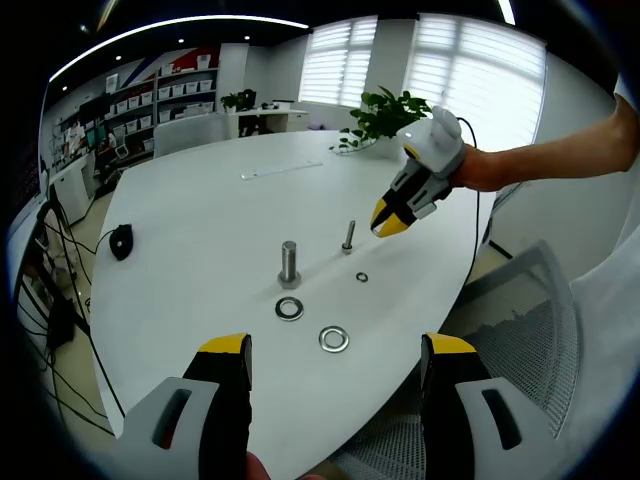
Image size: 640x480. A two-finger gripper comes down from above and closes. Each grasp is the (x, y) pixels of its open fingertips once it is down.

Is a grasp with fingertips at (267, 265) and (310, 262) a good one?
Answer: Yes

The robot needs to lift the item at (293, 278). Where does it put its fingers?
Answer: [[278, 252], [302, 274]]

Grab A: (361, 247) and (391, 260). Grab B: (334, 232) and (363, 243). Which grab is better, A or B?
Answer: B

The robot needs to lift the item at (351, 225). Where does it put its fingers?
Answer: [[336, 238], [361, 238]]

